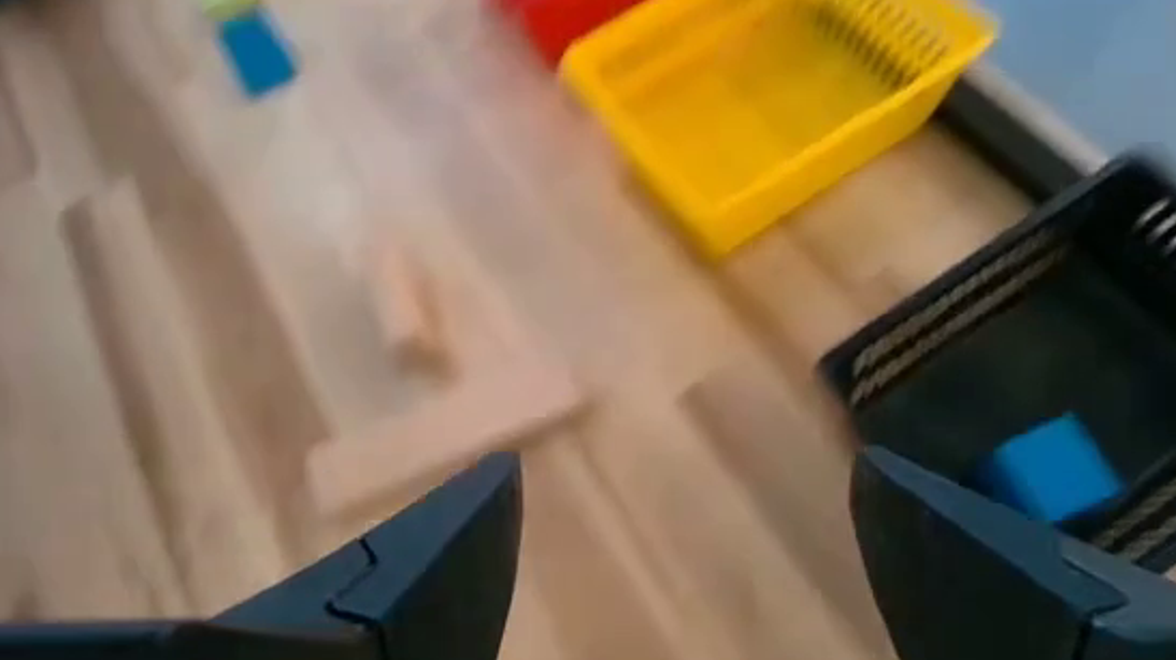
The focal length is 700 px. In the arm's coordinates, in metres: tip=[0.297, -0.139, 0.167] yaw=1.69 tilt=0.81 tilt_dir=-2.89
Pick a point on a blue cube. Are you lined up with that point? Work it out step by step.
Blue cube: pixel (1056, 465)
Where the gripper would land, going straight down: (718, 604)
Offset right in the picture ~ 0.121 m
Offset up in the picture ~ 0.041 m
Picture right, in the arm's axes = (cos(yaw), sin(yaw)) = (cos(1.69), sin(1.69)) = (-0.119, 0.993)
Picture up, in the arm's axes = (-sin(yaw), cos(yaw)) = (-0.993, -0.119)
Move = offset right * picture right + offset up * picture up = 0.121 * (-0.119, 0.993) + 0.041 * (-0.993, -0.119) = (-0.055, 0.115) m
Target = tip + move = (0.297, -0.139) + (-0.055, 0.115) = (0.242, -0.024) m
Length of the move = sqrt((-0.055)**2 + 0.115**2) = 0.127 m
Lined up (within 0.02 m)? 0.127 >= 0.02, so no
